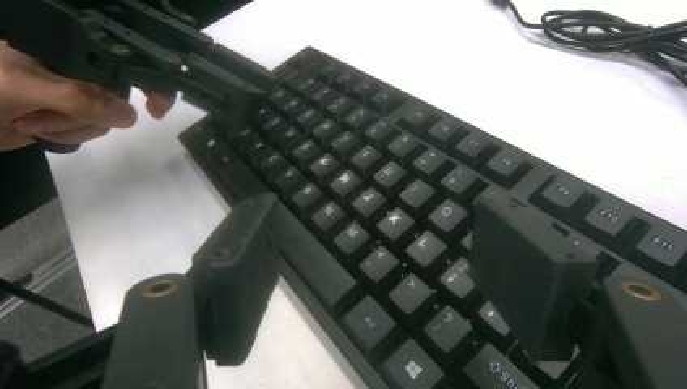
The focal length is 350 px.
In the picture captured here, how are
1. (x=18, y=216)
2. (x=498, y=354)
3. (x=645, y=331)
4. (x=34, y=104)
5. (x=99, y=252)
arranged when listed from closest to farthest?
1. (x=645, y=331)
2. (x=498, y=354)
3. (x=34, y=104)
4. (x=99, y=252)
5. (x=18, y=216)

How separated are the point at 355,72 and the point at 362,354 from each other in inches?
7.24

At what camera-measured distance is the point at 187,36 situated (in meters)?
0.206

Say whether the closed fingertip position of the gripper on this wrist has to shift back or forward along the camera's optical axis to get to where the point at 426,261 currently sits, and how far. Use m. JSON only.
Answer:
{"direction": "forward", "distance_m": 0.036}

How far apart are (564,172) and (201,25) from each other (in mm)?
458

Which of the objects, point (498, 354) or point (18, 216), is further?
point (18, 216)

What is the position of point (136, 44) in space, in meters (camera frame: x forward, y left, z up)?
(0.166, 0.098, 0.071)

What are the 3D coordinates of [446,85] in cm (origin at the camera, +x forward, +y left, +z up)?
(24.9, -7.3, 7.7)

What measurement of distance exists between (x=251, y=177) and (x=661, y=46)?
256mm

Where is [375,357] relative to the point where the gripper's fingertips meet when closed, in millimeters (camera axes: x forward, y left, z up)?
(21, -3, -55)

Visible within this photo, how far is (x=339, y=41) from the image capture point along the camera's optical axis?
32.0 cm

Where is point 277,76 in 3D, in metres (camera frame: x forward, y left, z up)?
(0.269, 0.050, 0.090)

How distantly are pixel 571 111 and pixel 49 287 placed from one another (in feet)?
4.456

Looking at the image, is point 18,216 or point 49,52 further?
point 18,216

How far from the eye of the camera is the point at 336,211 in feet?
0.579

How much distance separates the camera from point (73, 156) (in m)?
0.301

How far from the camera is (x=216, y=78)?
179mm

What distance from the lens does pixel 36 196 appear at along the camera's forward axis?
1.115 metres

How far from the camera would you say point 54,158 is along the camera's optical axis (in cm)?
30.5

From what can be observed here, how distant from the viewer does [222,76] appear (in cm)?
18.1

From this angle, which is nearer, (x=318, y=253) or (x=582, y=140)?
(x=318, y=253)

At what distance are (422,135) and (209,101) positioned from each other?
0.381 feet

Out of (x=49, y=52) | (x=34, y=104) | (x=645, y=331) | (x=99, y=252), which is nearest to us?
(x=645, y=331)

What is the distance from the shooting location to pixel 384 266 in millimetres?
152

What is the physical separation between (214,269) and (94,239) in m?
0.223

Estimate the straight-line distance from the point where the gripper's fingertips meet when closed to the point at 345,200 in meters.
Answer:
0.069

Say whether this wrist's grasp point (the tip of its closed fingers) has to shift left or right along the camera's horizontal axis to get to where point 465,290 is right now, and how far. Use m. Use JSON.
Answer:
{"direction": "right", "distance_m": 0.039}
